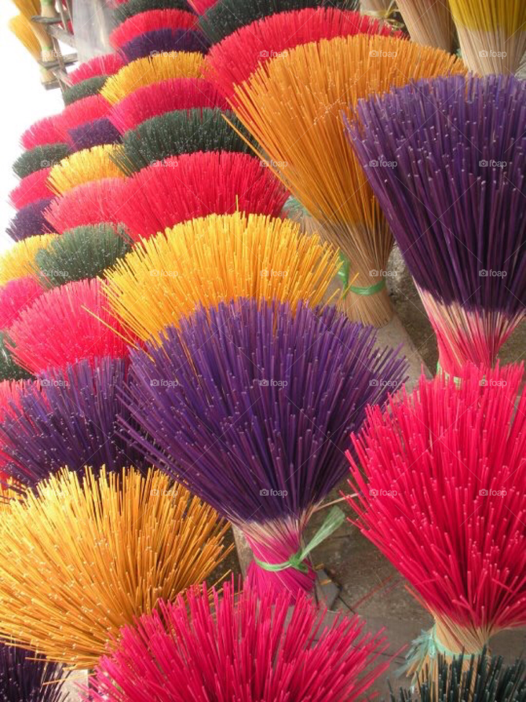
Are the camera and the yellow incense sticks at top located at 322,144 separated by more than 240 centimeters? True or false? false
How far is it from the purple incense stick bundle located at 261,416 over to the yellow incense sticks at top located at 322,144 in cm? 48 centimeters
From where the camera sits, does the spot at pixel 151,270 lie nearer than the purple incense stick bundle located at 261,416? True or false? false
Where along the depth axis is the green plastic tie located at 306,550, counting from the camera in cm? 123 centimeters
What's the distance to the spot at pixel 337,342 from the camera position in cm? 122 centimeters
